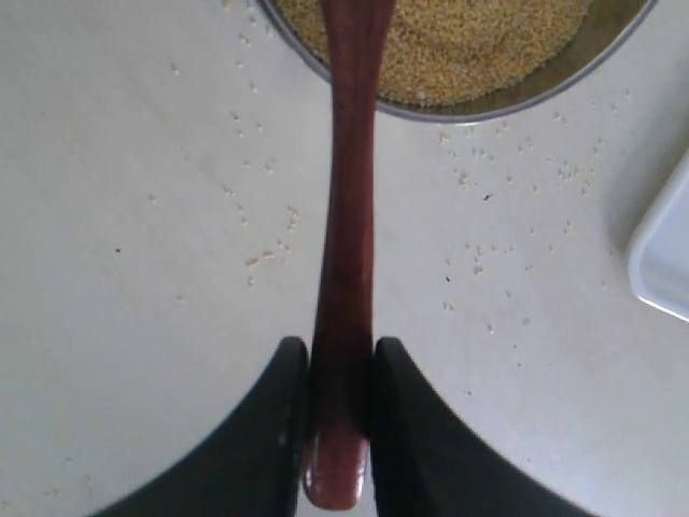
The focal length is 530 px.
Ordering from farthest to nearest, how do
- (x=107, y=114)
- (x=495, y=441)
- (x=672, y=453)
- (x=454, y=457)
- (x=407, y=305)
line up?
(x=672, y=453) → (x=495, y=441) → (x=407, y=305) → (x=107, y=114) → (x=454, y=457)

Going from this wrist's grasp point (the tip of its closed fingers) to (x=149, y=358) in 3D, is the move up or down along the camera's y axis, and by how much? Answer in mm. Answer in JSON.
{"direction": "down", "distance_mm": 23}

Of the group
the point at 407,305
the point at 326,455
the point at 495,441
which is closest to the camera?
the point at 326,455

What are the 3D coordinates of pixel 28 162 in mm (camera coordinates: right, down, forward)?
(-117, -27, 200)

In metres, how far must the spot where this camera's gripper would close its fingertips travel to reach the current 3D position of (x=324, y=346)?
0.02

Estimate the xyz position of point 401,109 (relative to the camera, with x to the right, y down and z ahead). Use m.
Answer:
(0.018, -0.038, 0.162)

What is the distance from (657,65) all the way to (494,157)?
0.08m

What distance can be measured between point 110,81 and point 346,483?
163mm

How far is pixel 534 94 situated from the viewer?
16.9 centimetres

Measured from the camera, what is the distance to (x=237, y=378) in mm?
254

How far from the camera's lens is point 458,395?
0.29 m

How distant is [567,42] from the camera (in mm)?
173

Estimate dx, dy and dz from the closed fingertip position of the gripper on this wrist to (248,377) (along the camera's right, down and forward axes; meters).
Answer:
(-0.045, 0.036, 0.135)

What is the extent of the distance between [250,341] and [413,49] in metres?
0.15

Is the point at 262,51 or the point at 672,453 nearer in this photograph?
the point at 262,51

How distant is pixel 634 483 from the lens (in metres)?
0.35

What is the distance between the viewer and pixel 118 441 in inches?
9.90

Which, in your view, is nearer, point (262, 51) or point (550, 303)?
point (262, 51)

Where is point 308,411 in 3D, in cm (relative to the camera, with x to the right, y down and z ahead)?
(-0.7, 3.5, 10.5)

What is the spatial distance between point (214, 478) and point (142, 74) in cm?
16.9

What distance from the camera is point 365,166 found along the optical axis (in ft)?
0.35

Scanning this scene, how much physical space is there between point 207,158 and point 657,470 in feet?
1.13

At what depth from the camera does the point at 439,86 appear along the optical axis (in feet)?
0.55

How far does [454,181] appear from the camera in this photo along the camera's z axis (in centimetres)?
24.1

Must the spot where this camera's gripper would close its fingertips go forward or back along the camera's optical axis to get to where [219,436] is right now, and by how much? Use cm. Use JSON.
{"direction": "back", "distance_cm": 4.2}

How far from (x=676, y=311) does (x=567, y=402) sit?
0.08 meters
